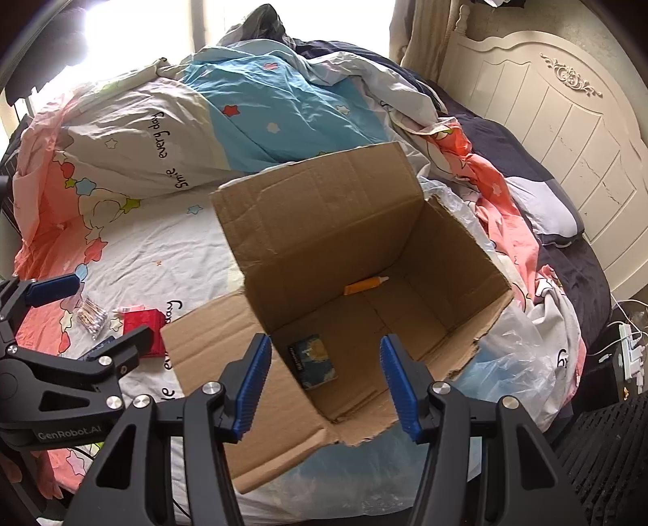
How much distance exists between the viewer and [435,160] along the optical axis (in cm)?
48.4

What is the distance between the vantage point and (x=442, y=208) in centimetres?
27.7

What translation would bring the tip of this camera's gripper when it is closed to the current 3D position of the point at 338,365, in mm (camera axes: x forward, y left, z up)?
(193, -17, -83)

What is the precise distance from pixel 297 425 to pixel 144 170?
1.850 ft

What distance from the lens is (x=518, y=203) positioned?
0.56m

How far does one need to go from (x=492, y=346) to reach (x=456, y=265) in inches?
5.93

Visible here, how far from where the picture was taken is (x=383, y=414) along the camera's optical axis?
0.20 metres

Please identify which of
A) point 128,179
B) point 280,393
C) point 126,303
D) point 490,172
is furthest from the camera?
point 490,172

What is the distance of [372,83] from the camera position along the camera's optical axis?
0.44m

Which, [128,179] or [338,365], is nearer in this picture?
[338,365]

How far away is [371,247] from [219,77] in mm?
475

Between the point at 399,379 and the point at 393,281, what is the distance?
31.6cm

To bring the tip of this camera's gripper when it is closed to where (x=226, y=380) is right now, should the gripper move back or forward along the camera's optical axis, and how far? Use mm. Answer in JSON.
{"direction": "back", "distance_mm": 45}

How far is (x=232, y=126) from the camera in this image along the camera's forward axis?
1.336 feet

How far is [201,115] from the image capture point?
37.9cm

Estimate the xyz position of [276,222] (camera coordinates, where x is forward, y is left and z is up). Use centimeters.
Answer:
(22.1, 4.4, 4.9)

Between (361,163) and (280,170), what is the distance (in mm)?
93

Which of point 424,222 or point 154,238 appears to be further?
point 154,238

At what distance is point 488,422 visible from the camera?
0.06 meters

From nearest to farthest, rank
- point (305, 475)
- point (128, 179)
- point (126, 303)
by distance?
1. point (305, 475)
2. point (126, 303)
3. point (128, 179)

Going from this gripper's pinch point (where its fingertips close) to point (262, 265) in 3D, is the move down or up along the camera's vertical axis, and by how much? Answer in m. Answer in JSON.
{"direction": "up", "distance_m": 0.047}

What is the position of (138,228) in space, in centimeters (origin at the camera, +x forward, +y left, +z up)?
(43.1, 41.3, 10.7)

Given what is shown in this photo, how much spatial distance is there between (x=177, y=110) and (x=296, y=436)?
582 mm

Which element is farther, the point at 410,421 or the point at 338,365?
the point at 338,365

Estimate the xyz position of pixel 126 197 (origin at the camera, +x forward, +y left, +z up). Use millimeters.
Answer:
(460, 502, 201)

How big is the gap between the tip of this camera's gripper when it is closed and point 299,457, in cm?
8.4

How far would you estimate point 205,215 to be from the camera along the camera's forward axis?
1.498ft
